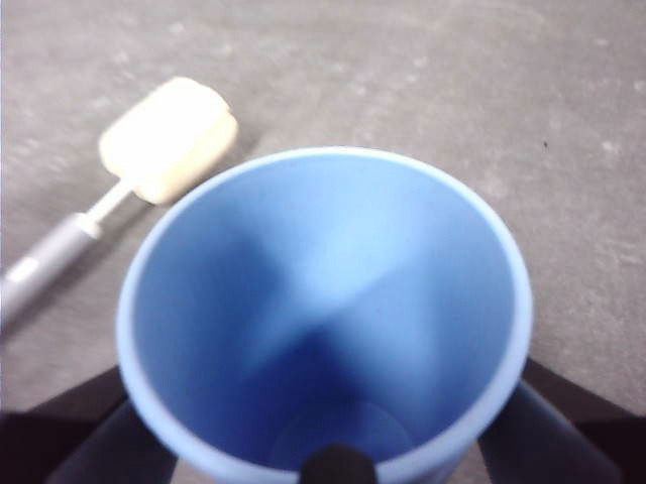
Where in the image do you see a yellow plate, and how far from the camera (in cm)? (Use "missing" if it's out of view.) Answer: missing
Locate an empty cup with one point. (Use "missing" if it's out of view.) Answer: column 324, row 301
